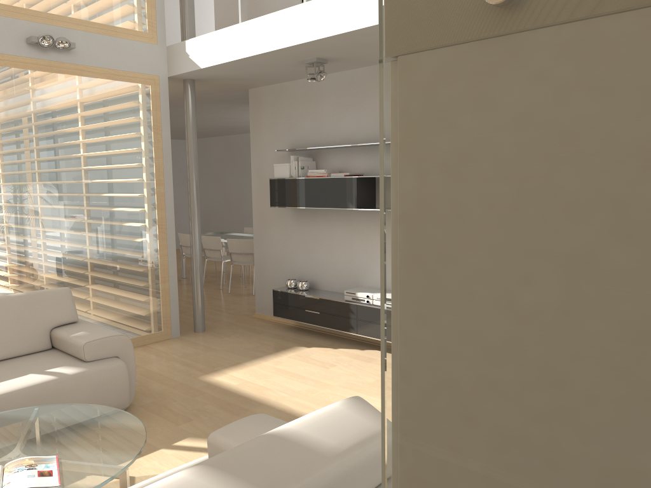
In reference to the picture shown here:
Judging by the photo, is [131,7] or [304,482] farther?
[131,7]

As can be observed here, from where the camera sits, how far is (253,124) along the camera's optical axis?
258 inches

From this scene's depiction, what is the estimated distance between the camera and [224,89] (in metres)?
6.58

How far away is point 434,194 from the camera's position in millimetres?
362

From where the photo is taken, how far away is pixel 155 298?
578cm

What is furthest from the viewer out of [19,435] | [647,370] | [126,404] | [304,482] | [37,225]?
[37,225]

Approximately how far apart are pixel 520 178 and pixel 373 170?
5.18 m

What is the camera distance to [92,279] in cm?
528

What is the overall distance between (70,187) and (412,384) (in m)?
5.28

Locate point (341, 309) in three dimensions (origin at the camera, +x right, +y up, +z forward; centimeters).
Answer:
(15, -64, 550)

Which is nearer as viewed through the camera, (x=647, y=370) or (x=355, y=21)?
(x=647, y=370)

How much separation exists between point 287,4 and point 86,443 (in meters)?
4.87

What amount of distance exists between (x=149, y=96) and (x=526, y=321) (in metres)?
5.78

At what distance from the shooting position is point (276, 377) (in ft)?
15.4

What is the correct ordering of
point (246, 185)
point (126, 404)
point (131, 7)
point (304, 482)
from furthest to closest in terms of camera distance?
point (246, 185)
point (131, 7)
point (126, 404)
point (304, 482)

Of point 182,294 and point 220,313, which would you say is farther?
point 182,294

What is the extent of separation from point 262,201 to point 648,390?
20.9 ft

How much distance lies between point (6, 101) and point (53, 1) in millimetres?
993

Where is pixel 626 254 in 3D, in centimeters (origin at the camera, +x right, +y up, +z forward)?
(15, -1, 29)

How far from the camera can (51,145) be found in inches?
194

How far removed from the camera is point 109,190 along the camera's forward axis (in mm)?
5349

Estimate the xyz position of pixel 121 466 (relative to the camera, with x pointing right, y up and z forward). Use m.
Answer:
(-0.91, -0.99, 2.52)

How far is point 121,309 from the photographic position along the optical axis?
551 cm
